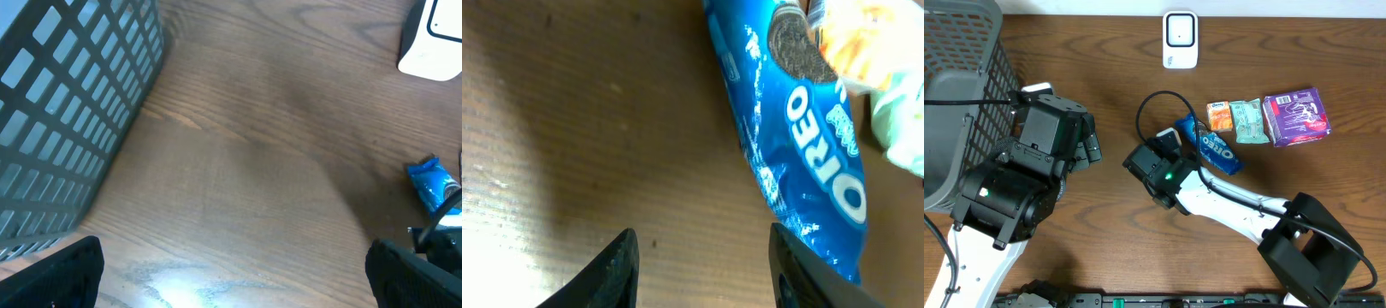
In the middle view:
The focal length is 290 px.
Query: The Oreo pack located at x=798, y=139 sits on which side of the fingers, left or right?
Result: right
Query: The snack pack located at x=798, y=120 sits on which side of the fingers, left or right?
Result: right
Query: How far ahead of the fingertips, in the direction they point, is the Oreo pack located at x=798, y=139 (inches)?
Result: 2
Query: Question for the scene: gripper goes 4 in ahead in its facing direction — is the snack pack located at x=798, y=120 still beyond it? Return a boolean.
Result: False
